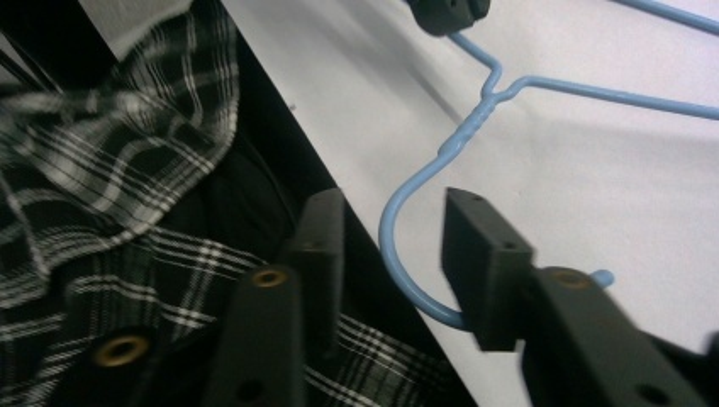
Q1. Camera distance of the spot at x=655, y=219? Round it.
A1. The depth is 15 cm.

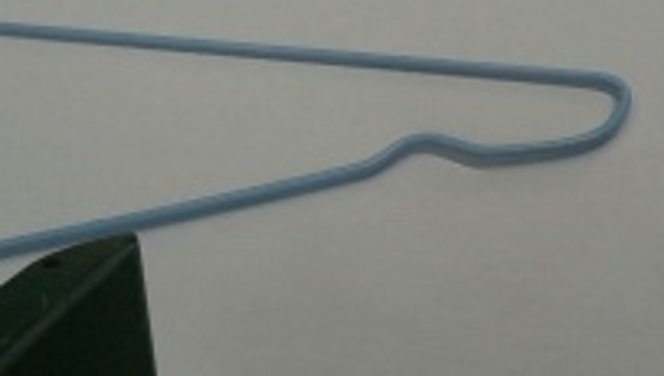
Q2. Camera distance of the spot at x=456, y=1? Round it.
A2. The depth is 28 cm.

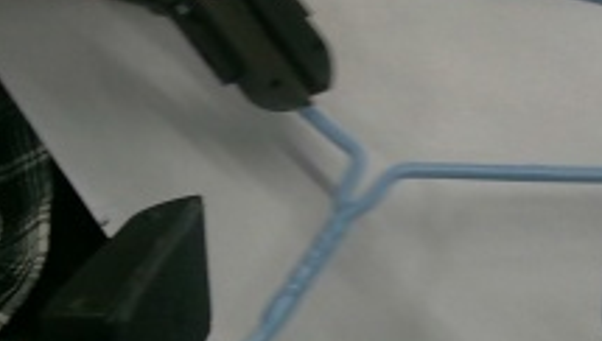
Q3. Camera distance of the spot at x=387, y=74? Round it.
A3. The depth is 21 cm.

